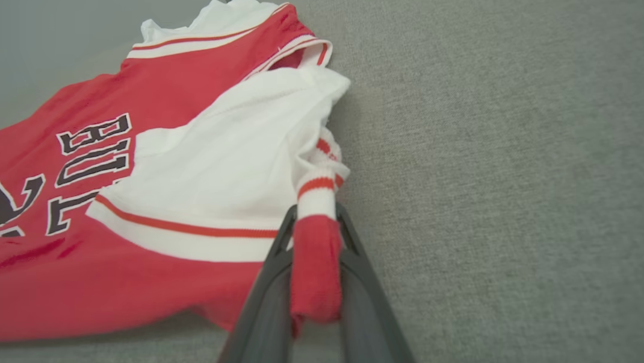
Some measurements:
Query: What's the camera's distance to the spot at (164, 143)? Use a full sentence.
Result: Looking through the camera, the spot at (164, 143) is about 17.0 cm away.
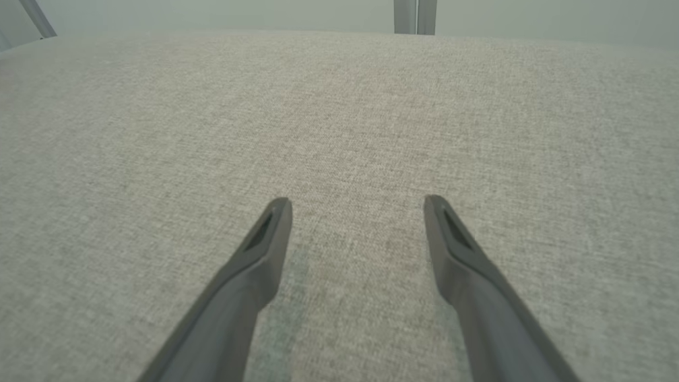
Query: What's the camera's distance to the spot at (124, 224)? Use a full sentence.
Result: Looking through the camera, the spot at (124, 224) is about 13.8 cm away.
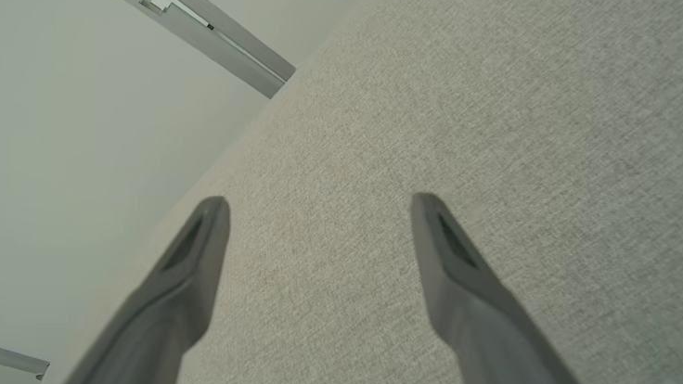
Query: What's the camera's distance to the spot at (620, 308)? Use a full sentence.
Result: Looking through the camera, the spot at (620, 308) is about 15.0 cm away.
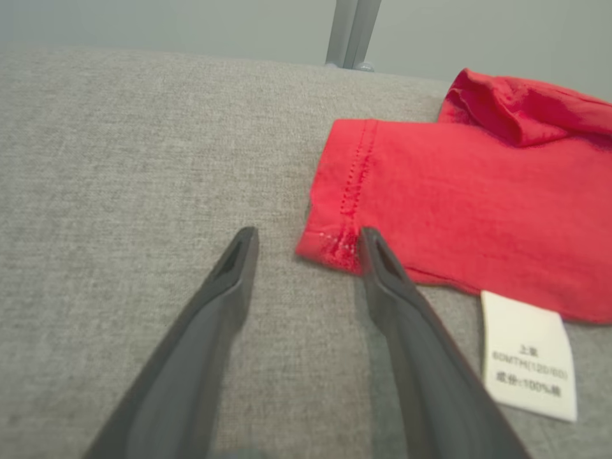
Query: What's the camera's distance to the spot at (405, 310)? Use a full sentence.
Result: Looking through the camera, the spot at (405, 310) is about 7.6 cm away.
